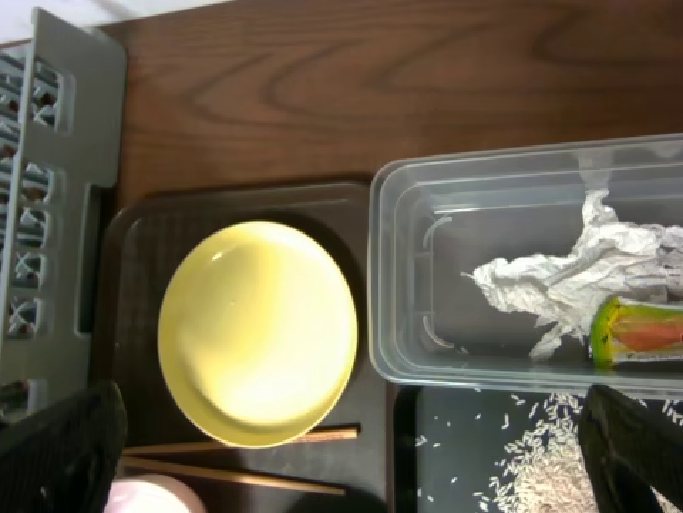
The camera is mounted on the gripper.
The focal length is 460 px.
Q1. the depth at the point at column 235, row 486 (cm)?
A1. 39.3 centimetres

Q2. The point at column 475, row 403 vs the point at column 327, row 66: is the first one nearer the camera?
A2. Yes

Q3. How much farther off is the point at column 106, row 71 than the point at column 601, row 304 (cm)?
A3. 17.5 centimetres

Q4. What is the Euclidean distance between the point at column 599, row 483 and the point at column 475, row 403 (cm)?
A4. 26.7 centimetres

